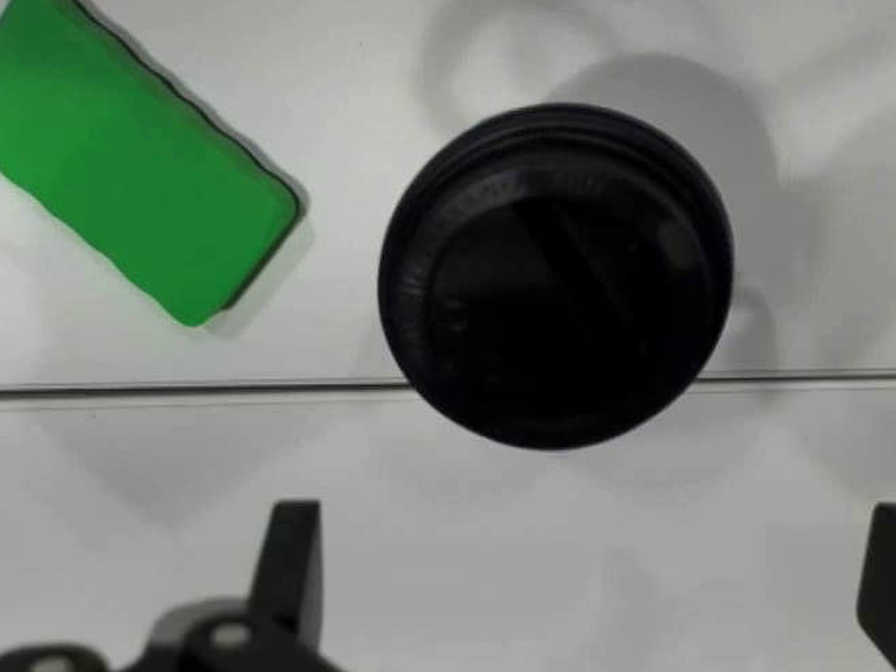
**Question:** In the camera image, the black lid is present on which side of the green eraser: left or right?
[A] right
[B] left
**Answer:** A

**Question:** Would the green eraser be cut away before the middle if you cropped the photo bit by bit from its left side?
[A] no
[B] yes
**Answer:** B

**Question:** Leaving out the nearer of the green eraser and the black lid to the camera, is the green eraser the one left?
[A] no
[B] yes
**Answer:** B

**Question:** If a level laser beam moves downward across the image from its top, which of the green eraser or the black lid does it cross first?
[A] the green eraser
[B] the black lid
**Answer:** A

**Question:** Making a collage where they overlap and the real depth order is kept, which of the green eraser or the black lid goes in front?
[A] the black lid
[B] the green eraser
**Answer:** A

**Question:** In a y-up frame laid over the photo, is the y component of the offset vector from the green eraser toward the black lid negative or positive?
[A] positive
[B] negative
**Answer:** B

